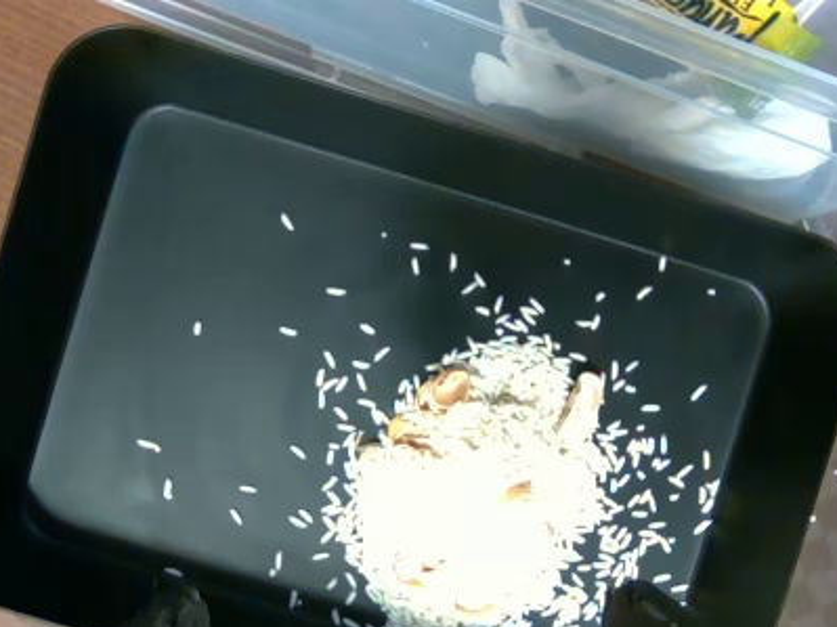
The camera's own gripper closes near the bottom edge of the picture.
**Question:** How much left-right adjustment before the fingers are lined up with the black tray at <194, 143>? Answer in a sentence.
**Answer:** The off-center distance of the black tray at <194, 143> from the gripper centerline is 75 mm left.

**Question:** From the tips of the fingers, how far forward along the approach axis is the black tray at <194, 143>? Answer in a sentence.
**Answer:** For the fingertips to be even with the black tray at <194, 143>, the arm must advance 189 mm.

